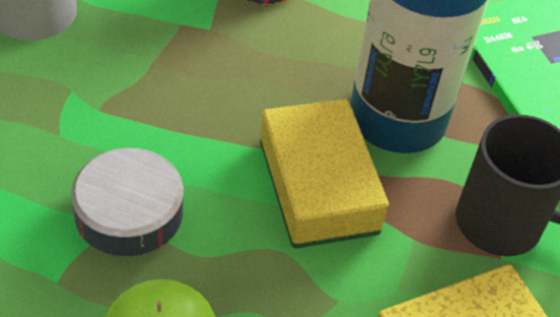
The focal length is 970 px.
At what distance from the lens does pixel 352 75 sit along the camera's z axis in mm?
880

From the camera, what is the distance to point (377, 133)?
2.678ft

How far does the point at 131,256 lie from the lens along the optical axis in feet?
2.41

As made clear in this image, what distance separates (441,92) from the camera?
0.78 m

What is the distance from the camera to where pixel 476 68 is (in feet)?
2.95

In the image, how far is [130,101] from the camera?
2.756 feet

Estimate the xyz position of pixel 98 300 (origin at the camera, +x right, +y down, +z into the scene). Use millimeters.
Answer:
(-134, 104, 713)

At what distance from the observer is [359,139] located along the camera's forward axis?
0.78 meters

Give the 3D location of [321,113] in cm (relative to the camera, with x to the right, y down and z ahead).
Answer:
(3.4, -3.7, 79.3)

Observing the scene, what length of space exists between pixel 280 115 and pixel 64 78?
20.3 centimetres

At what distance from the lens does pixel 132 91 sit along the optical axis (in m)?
0.85

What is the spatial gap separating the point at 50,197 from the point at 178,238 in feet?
0.36

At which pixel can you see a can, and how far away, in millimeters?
(127, 202), 728 millimeters
